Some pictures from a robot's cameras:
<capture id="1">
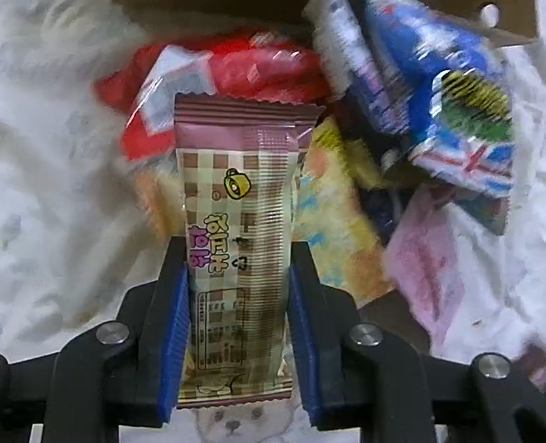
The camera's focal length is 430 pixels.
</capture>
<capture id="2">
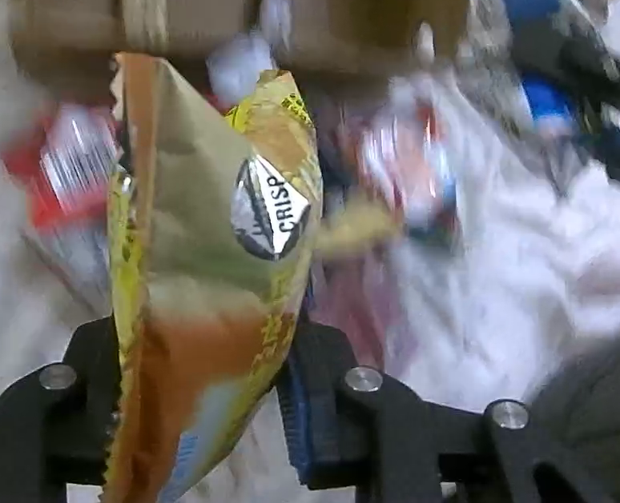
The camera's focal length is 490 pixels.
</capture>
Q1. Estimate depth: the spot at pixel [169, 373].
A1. 6.9 centimetres

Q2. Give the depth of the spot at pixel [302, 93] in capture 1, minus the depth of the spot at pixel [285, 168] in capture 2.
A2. 10.7 centimetres

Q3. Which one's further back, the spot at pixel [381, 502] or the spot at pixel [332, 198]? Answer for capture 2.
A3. The spot at pixel [332, 198]

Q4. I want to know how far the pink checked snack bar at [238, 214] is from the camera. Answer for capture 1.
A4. 10.3 centimetres

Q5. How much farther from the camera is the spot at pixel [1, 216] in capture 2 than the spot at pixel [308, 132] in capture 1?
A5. 11.0 centimetres

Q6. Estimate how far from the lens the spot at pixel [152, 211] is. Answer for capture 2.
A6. 6.3 centimetres

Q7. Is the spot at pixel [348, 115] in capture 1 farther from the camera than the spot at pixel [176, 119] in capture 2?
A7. Yep

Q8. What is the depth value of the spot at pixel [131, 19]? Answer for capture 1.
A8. 23.1 centimetres

